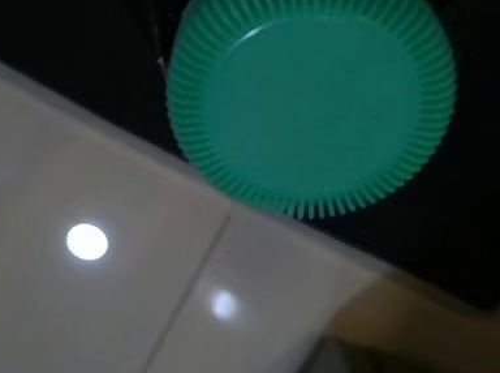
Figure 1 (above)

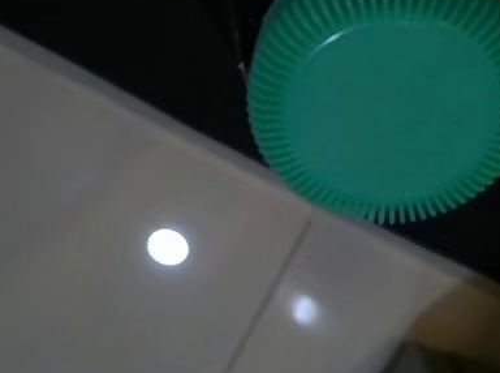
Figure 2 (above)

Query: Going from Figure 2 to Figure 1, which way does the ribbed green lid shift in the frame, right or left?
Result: left
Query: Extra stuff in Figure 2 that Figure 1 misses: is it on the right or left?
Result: left
